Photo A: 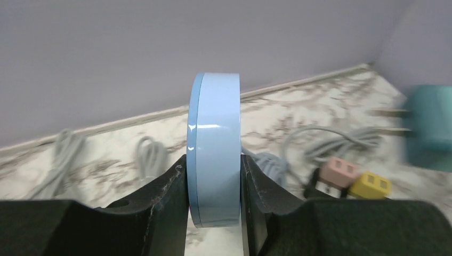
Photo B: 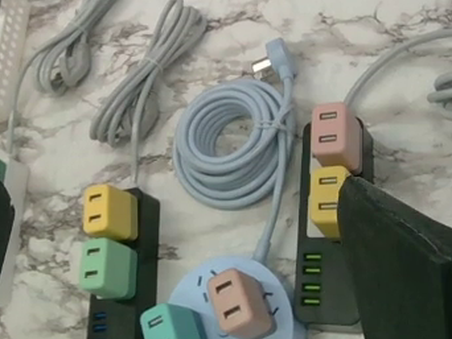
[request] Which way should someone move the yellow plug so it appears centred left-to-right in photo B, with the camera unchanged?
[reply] right
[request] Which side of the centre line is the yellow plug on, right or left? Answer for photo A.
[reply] right
